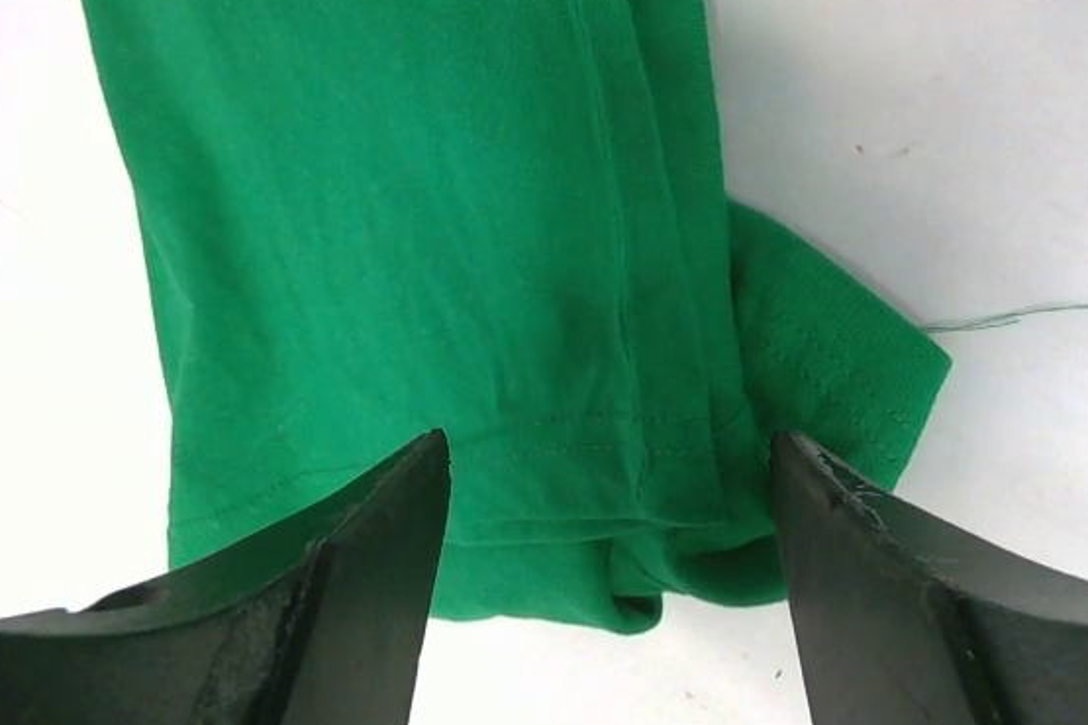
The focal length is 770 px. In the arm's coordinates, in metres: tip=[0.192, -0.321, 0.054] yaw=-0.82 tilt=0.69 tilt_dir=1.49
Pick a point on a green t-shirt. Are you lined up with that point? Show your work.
Green t-shirt: at (414, 118)
Spot straight below the gripper: (621, 450)
Offset right in the image ≈ -0.067 m
Offset up in the image ≈ 0.060 m
Image right, in the arm's axes = (cos(yaw), sin(yaw)) = (cos(-0.82), sin(-0.82)) = (0.682, -0.731)
Image up, in the arm's axes = (-sin(yaw), cos(yaw)) = (0.731, 0.682)
Move = offset right * image right + offset up * image up = -0.067 * (0.682, -0.731) + 0.060 * (0.731, 0.682) = (-0.002, 0.090) m
Target = tip + move = (0.192, -0.321) + (-0.002, 0.090) = (0.190, -0.231) m
Distance to move = sqrt((-0.002)^2 + 0.090^2) = 0.090 m
Lined up (within 0.02 m)? 0.090 >= 0.02, so no
